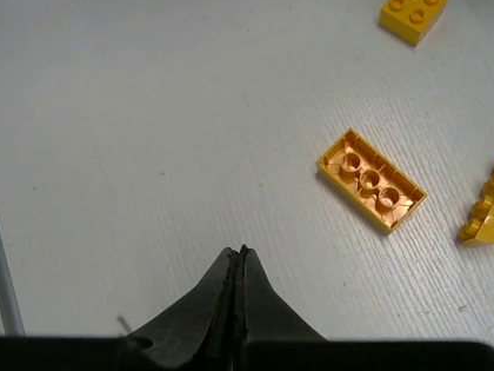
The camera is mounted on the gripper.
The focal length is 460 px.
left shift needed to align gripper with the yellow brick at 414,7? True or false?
False
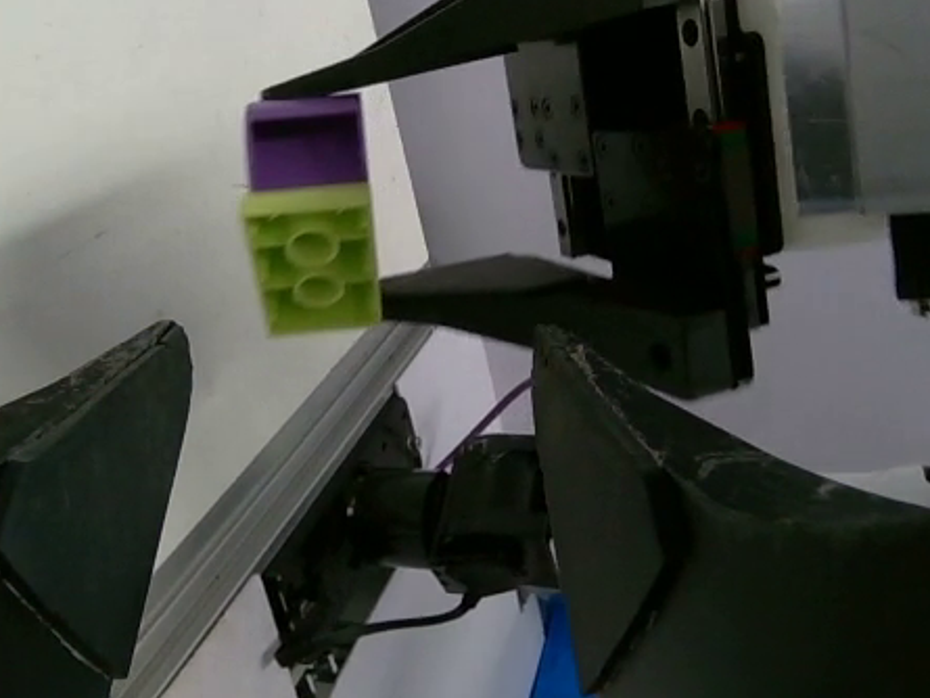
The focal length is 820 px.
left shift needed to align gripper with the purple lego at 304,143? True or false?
True
